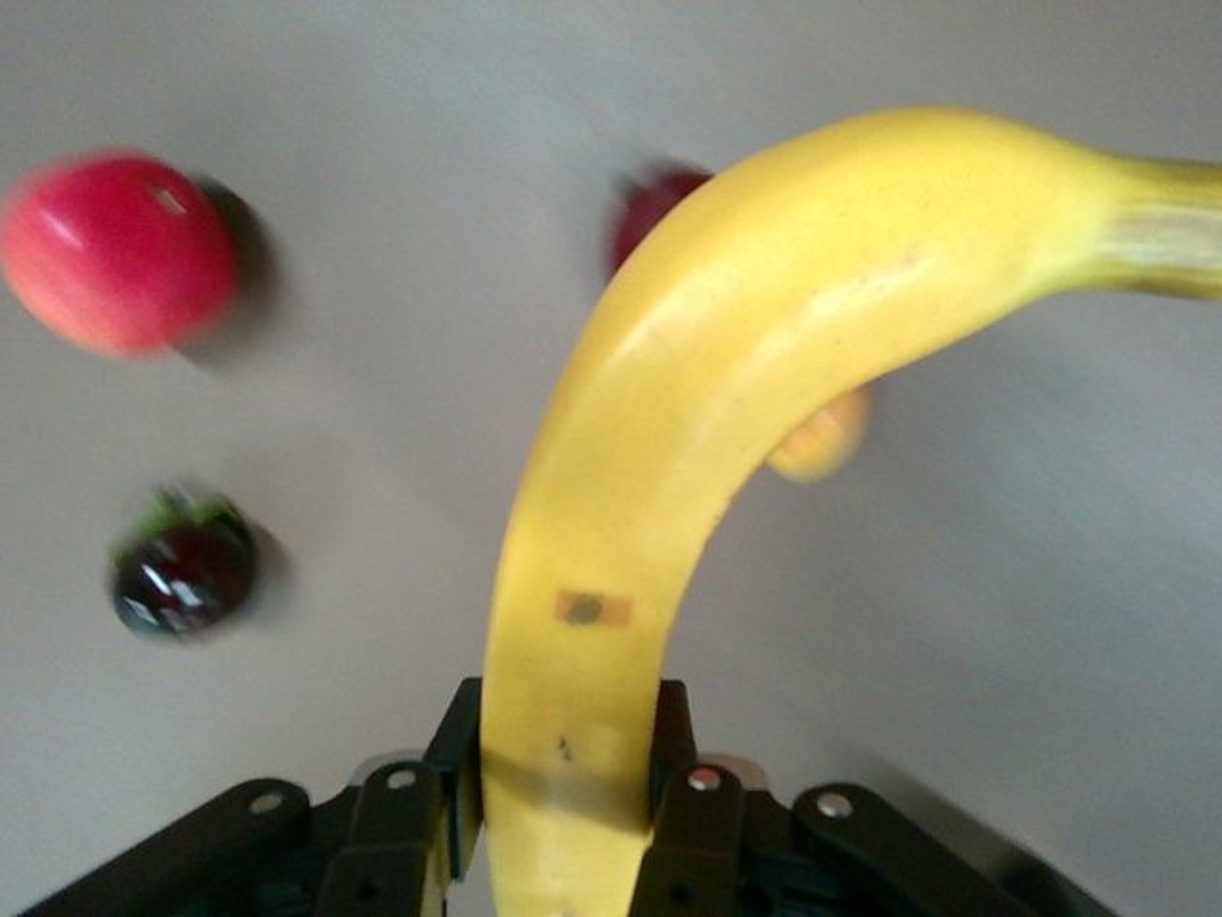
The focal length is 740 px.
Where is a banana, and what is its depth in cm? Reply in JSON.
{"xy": [884, 234], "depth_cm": 9.7}
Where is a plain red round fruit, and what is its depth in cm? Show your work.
Location: (117, 249)
Edge pixels: (29, 311), (203, 195)
Span in pixels = sqrt((203 - 29)^2 + (311 - 195)^2) = 209 px
Actual span ≈ 7.7 cm
Distance from the camera = focal length * actual span / span in pixels = 740 * 7.7 / 209 = 27.3 cm
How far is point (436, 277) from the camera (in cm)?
31.6
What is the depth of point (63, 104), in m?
0.323
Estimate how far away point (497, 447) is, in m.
0.332
